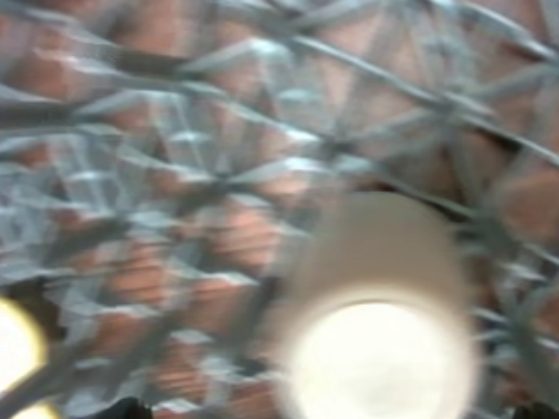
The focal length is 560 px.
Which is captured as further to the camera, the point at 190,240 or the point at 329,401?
the point at 190,240

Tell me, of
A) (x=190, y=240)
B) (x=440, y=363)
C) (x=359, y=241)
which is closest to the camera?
(x=440, y=363)

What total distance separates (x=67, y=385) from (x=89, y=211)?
3.41 inches

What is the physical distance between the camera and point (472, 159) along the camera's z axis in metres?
0.237

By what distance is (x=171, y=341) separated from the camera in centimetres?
28.0

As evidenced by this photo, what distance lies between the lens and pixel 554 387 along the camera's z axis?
0.234 meters

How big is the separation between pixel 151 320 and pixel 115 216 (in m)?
0.054

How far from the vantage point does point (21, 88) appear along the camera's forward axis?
26.6 cm

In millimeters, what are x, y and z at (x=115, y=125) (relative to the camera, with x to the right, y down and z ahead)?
(-73, -37, 259)

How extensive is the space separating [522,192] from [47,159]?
8.55 inches

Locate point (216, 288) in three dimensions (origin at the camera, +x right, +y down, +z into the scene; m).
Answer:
(-0.030, 0.038, 0.270)

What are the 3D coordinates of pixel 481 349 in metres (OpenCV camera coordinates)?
(0.095, 0.066, 0.250)

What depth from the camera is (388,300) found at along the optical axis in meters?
0.147

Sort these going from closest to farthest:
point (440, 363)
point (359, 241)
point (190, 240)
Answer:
point (440, 363), point (359, 241), point (190, 240)

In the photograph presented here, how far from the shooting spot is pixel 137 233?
270 millimetres

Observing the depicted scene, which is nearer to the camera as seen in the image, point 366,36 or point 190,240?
point 366,36

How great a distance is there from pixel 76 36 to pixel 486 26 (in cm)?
17.8

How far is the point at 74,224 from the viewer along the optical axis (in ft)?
0.894

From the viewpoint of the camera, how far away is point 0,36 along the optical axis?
264 mm

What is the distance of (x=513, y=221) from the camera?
0.790 ft

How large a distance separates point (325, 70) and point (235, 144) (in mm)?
51

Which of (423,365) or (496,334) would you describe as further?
(496,334)

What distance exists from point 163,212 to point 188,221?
0.013 metres
